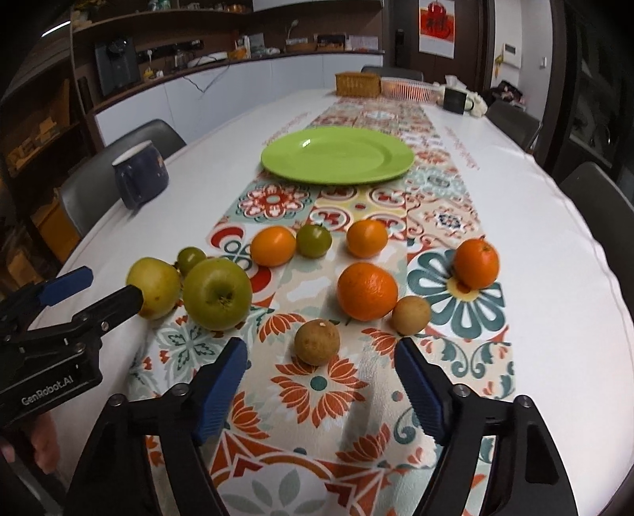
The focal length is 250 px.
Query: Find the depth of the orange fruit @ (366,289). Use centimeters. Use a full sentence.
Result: Looking through the camera, the orange fruit @ (366,289) is about 14.1 centimeters away.
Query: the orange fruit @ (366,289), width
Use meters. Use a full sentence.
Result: Side to side, the width of the orange fruit @ (366,289) is about 0.038 meters.
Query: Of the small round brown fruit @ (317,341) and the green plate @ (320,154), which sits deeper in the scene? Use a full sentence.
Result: Depth comparison of the small round brown fruit @ (317,341) and the green plate @ (320,154): the farther is the green plate.
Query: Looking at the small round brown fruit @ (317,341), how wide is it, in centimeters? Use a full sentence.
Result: Measured across, the small round brown fruit @ (317,341) comes to 2.6 centimeters.
